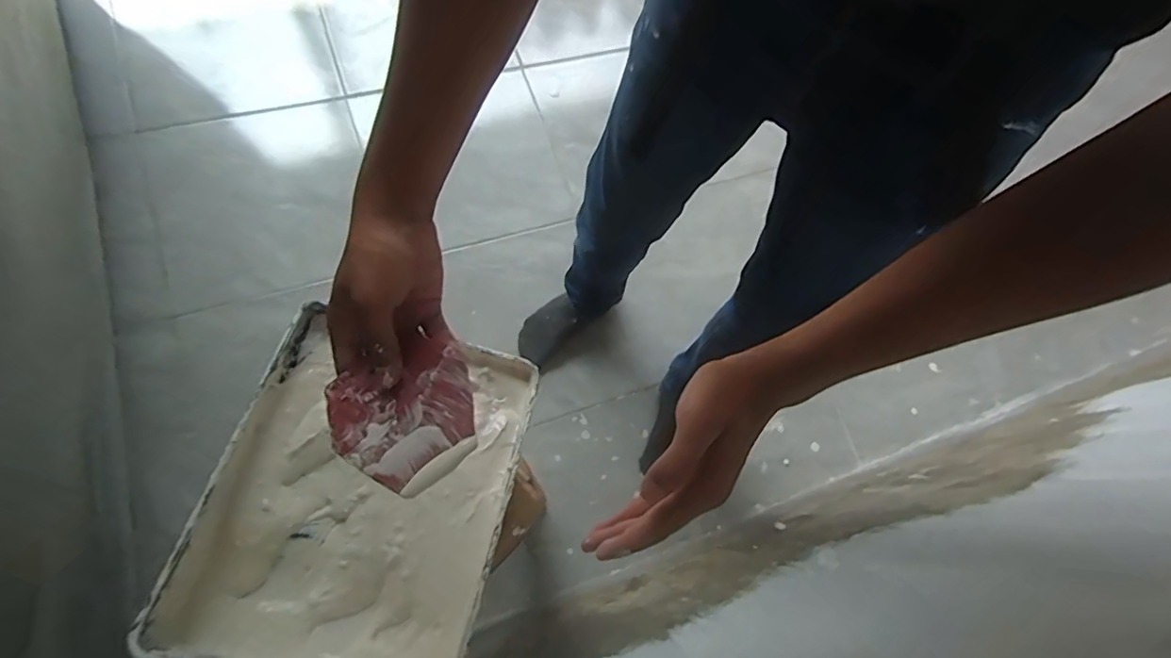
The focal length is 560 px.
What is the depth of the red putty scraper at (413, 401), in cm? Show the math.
Edge pixels: (334, 450), (468, 367)
Physical size ≈ 10.5 cm
Size in the image = √((468 - 334)² + (450 - 367)²) = 158 px
Distance = focal length × physical size / size in the image = 560 × 10.5 / 158 = 37.2 cm
